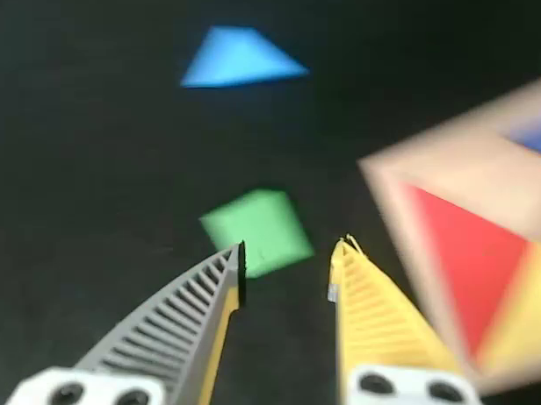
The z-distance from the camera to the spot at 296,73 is 18.7 cm.
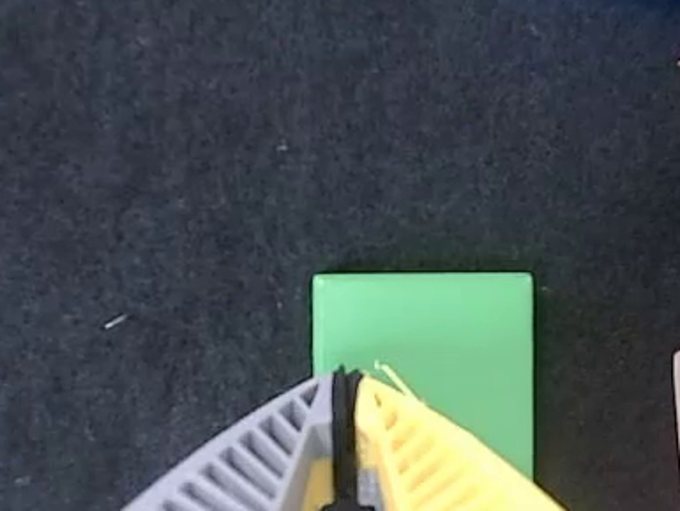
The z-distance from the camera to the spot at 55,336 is 13.5 cm.
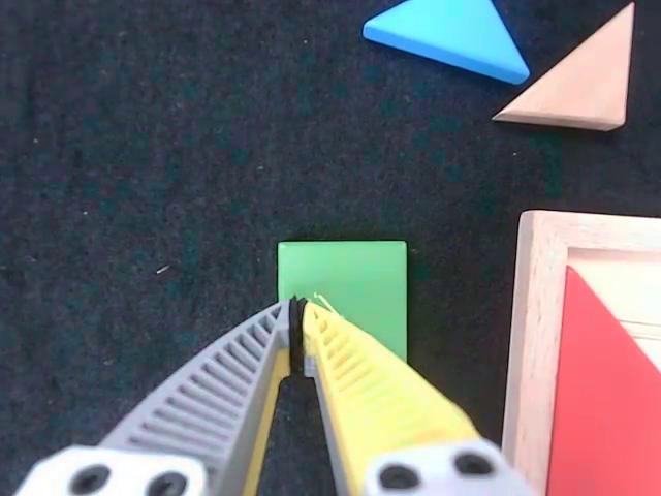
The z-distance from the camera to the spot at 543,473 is 13.0 cm.
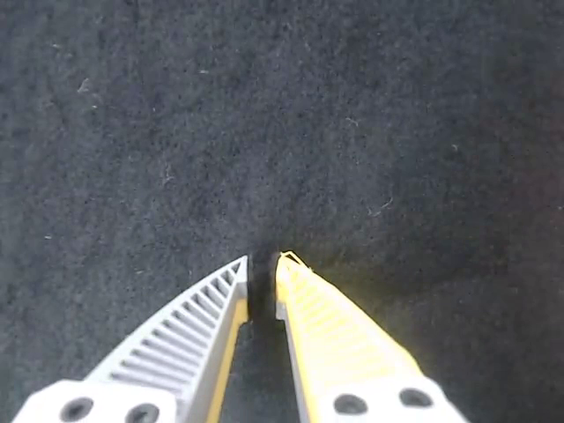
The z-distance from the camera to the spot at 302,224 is 12.9 cm.
